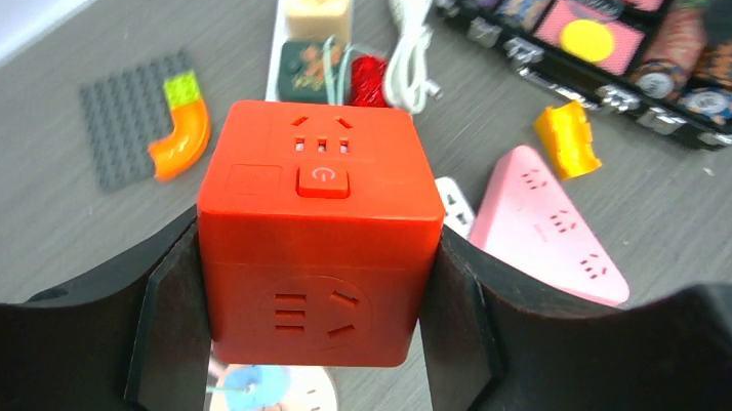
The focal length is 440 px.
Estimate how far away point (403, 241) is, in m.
0.105
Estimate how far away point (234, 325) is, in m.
0.119
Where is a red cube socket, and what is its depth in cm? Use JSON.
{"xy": [319, 215], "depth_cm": 10.0}
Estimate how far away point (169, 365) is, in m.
0.085
